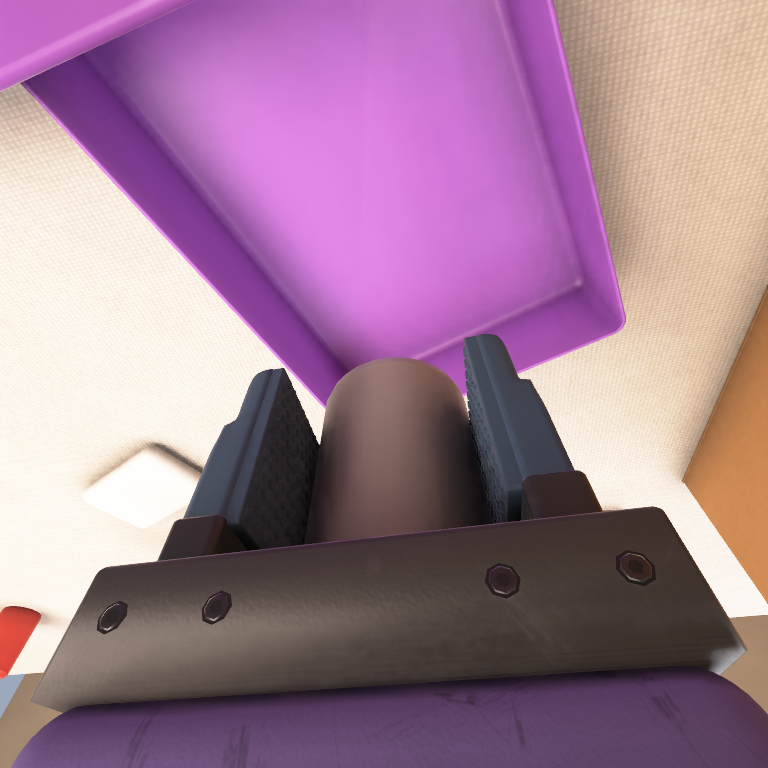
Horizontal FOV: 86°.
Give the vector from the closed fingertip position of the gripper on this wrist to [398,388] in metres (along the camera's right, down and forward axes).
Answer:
(0.005, -0.003, -0.003)

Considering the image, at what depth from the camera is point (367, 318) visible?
34.4 centimetres

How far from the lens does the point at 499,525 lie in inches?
2.51

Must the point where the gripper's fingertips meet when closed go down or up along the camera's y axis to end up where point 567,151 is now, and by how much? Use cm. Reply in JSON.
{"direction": "up", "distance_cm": 13.5}

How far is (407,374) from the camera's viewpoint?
0.13 m

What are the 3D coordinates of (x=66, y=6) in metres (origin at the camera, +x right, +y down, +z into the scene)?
(-0.116, -0.138, 0.149)

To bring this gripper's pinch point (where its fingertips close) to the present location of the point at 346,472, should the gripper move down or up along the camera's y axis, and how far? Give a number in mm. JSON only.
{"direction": "down", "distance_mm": 19}

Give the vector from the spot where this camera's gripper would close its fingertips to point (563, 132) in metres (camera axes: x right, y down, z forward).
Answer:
(0.097, -0.141, 0.089)

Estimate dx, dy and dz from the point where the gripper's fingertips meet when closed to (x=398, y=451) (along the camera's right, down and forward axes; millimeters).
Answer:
(4, 13, -23)

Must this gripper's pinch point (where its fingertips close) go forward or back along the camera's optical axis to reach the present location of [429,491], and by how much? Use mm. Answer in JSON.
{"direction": "back", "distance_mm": 32}

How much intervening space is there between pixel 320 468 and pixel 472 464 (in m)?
0.04

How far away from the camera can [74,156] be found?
26.8 cm

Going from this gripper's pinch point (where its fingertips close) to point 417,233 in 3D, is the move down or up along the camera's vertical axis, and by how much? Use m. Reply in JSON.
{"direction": "up", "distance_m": 0.115}

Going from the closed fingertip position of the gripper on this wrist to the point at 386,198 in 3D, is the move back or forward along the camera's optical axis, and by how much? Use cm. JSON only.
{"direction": "forward", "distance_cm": 15.2}

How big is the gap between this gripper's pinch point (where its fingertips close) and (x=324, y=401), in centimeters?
19.3

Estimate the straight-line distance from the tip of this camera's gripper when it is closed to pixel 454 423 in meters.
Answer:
0.02

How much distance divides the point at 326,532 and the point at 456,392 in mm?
67

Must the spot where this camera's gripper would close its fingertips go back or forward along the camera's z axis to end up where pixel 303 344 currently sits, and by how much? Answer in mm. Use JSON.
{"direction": "forward", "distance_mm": 195}

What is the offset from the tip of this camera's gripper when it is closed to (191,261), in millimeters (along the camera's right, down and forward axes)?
(-115, -78, 111)

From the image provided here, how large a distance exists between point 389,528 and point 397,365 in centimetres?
6.0
